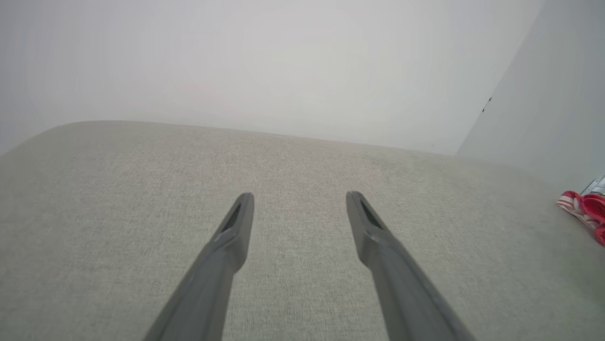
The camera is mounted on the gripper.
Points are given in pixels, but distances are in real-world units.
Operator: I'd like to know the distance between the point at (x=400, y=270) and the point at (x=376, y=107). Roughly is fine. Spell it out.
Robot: Sixty-three centimetres.
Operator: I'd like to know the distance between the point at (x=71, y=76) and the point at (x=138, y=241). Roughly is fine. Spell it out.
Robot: Fifty centimetres.
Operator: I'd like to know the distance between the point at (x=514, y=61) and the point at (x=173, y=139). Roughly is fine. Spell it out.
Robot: Ninety-one centimetres.
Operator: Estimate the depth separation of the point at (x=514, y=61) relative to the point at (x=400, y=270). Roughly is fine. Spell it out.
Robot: Fifty-eight centimetres.
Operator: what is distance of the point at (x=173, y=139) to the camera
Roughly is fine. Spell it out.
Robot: Thirty-seven centimetres.
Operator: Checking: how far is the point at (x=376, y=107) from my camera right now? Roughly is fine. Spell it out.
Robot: Sixty-four centimetres.
